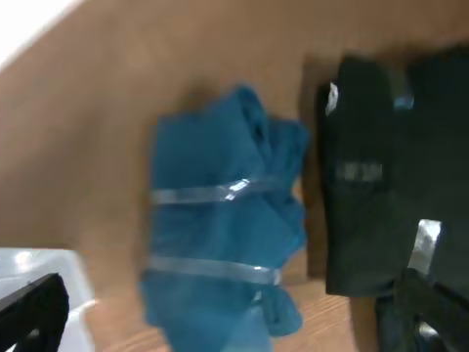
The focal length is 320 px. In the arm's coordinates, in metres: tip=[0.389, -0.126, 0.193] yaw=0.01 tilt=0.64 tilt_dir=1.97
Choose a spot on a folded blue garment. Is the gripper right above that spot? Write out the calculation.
Folded blue garment: pixel (220, 225)
Going straight down, the gripper lands at: (271, 252)
Error right in the image: about -0.038 m
Error up in the image: about 0.019 m
Image right, in the arm's axes = (cos(yaw), sin(yaw)) = (cos(0.01), sin(0.01)) = (1.000, 0.010)
Image up, in the arm's axes = (-sin(yaw), cos(yaw)) = (-0.010, 1.000)
Move = error right * image right + error up * image up = -0.038 * (1.000, 0.010) + 0.019 * (-0.010, 1.000) = (-0.038, 0.019) m
Goal = tip + move = (0.389, -0.126) + (-0.038, 0.019) = (0.351, -0.107) m
Length of the move = sqrt((-0.038)^2 + 0.019^2) = 0.042 m
Lined up (within 0.02 m)? 0.042 >= 0.02, so no
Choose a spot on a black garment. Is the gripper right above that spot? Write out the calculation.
Black garment: pixel (424, 167)
Going straight down, the gripper lands at: (271, 252)
Error right in the image: about 0.107 m
Error up in the image: about 0.060 m
Image right, in the arm's axes = (cos(yaw), sin(yaw)) = (cos(0.01), sin(0.01)) = (1.000, 0.010)
Image up, in the arm's axes = (-sin(yaw), cos(yaw)) = (-0.010, 1.000)
Move = error right * image right + error up * image up = 0.107 * (1.000, 0.010) + 0.060 * (-0.010, 1.000) = (0.106, 0.061) m
Goal = tip + move = (0.389, -0.126) + (0.106, 0.061) = (0.495, -0.065) m
Length of the move = sqrt(0.106^2 + 0.061^2) = 0.122 m
Lined up (within 0.02 m)? 0.122 >= 0.02, so no
